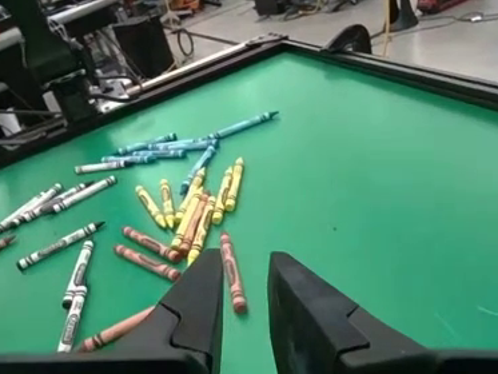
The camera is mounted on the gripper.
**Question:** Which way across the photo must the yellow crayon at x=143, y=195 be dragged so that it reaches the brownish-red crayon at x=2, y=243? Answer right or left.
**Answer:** left

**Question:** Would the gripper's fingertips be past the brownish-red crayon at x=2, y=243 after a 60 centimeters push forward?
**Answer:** yes

